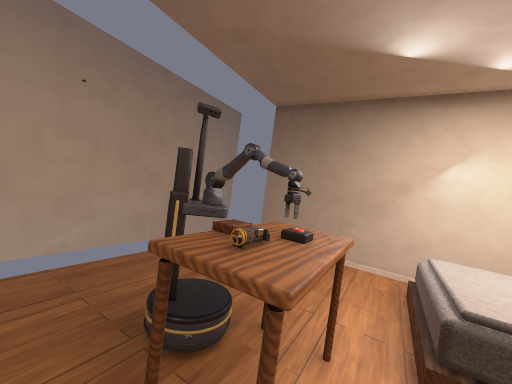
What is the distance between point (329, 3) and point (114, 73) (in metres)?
2.629

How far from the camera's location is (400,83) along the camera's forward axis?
3.035 m

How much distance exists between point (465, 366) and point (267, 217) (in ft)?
11.139

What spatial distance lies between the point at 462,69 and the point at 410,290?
2.513m

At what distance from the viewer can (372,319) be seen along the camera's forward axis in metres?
2.122

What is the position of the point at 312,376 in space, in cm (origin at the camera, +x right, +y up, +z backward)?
(33.8, -110.3, -136.9)

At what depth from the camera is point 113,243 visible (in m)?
3.193

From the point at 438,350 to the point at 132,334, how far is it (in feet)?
6.192

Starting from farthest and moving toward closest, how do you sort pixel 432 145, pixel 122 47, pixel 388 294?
1. pixel 432 145
2. pixel 122 47
3. pixel 388 294

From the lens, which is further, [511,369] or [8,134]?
[8,134]

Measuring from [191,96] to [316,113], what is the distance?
2224mm

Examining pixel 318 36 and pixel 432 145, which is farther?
pixel 432 145

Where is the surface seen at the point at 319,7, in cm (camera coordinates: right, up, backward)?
(54.7, 159.1, -197.5)

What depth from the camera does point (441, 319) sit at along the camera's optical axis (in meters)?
1.360

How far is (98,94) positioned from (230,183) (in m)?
2.982

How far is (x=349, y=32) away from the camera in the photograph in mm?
2225

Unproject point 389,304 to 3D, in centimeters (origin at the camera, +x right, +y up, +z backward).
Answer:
(144.8, -122.0, -248.5)

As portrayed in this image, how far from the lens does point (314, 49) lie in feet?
8.399

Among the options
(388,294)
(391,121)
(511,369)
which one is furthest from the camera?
(391,121)

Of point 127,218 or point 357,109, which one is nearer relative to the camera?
point 127,218

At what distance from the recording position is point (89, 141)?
279.3 centimetres

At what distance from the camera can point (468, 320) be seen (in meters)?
1.286

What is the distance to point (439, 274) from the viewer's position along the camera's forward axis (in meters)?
1.990
